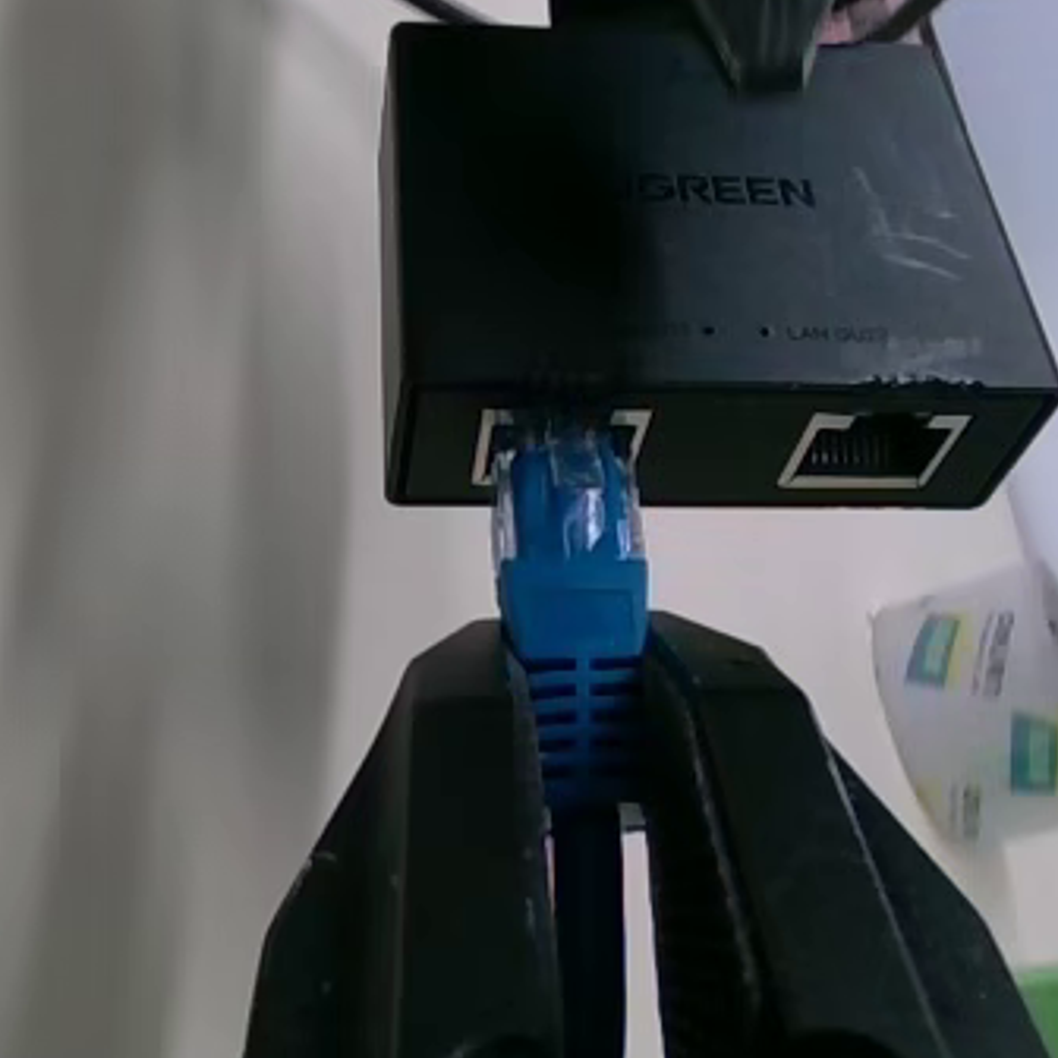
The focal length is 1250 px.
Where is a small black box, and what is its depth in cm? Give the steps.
Location: (760, 278)
Opposite edges: (384, 263), (1017, 271)
Apparent size = √((1017 - 384)² + (271 - 263)²) = 633 px
True size ≈ 6.0 cm
Depth = focal length · true size / apparent size = 1250 · 6.0 / 633 = 11.8 cm
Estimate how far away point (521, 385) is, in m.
0.105
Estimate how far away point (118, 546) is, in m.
0.176
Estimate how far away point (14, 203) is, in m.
0.185
